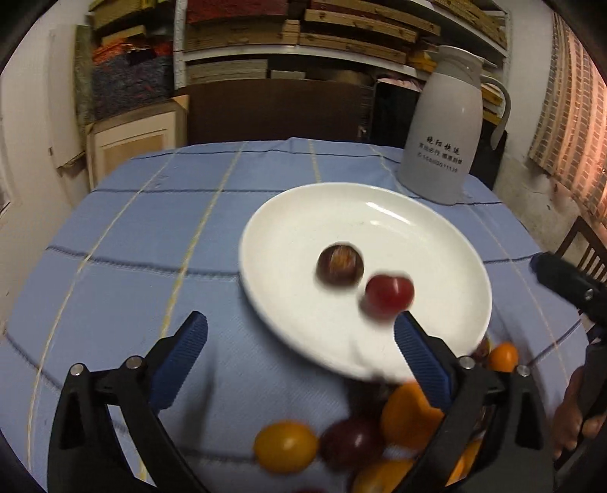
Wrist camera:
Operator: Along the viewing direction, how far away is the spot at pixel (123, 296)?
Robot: 7.2 inches
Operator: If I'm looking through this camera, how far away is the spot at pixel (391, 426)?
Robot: 3.5 inches
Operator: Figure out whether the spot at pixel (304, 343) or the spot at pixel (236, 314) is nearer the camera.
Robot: the spot at pixel (304, 343)
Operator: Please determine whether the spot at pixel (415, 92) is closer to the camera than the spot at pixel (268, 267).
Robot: no
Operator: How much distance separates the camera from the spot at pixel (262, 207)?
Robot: 9.4 inches
